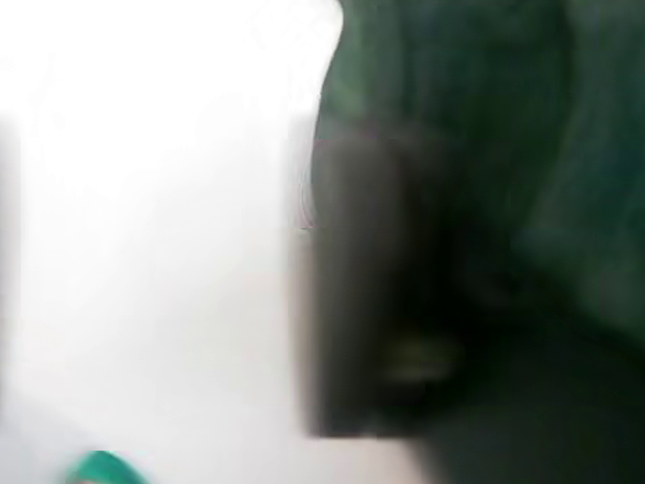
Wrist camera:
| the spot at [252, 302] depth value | 299mm |
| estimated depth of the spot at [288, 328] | 298mm |
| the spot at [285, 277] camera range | 282mm |
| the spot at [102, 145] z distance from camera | 276mm |
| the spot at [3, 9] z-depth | 254mm |
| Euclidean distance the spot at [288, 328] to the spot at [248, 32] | 121mm |
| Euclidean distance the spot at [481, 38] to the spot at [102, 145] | 143mm |
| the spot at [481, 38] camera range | 206mm |
